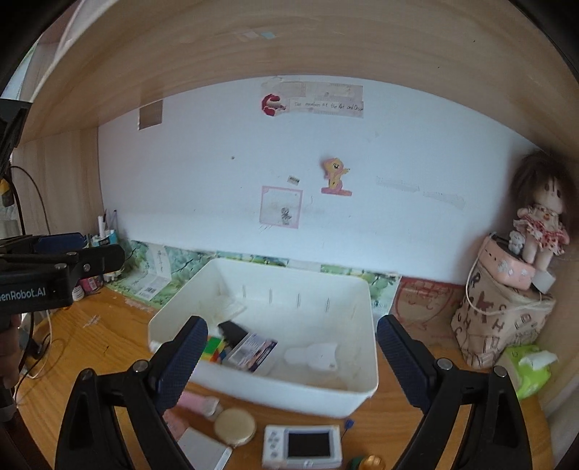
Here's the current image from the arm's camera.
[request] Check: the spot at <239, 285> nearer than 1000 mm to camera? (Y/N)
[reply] Y
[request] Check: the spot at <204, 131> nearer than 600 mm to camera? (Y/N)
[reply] Y
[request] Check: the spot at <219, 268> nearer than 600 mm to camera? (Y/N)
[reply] Y
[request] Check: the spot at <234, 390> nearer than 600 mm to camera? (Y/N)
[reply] Y
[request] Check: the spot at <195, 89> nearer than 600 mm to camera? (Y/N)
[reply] Y
